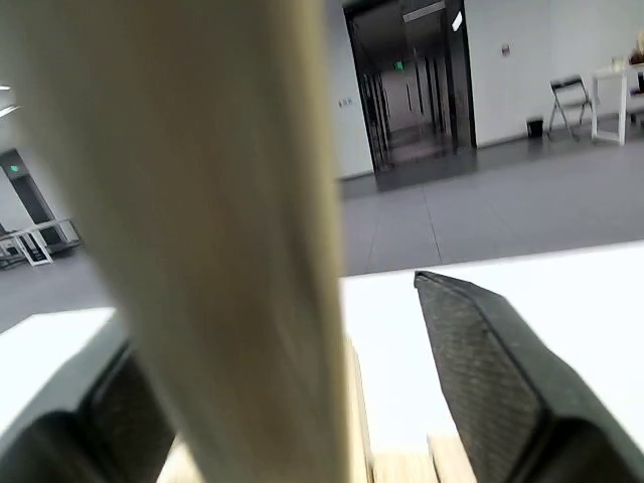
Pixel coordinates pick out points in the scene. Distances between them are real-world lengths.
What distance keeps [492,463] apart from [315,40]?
0.083 metres

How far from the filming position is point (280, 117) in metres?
0.044

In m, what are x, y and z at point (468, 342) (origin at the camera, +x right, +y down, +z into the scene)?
(0.033, 0.019, 0.068)

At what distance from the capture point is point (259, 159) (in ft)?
0.145

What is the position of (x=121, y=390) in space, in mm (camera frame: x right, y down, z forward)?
(-39, 26, 60)

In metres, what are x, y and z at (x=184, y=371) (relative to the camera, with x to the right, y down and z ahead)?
(-0.024, 0.020, 0.054)

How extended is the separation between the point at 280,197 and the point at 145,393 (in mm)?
52

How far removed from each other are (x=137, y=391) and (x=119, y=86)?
0.185ft

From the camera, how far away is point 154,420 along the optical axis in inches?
2.67

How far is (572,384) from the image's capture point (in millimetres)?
54

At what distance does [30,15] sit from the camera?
36 millimetres

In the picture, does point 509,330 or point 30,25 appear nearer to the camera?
point 30,25

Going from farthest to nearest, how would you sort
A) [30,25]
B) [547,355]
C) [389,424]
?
[389,424] > [547,355] > [30,25]

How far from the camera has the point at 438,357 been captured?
85mm

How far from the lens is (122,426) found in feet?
0.198

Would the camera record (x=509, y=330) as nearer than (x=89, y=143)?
No

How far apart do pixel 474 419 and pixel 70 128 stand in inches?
3.52

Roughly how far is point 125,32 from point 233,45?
0.013 m

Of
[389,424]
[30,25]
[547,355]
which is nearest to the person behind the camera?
[30,25]

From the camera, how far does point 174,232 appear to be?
1.78 inches

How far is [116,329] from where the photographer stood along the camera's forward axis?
0.217 feet

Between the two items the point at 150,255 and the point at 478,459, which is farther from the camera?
the point at 478,459

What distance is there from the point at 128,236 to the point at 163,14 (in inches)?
1.15
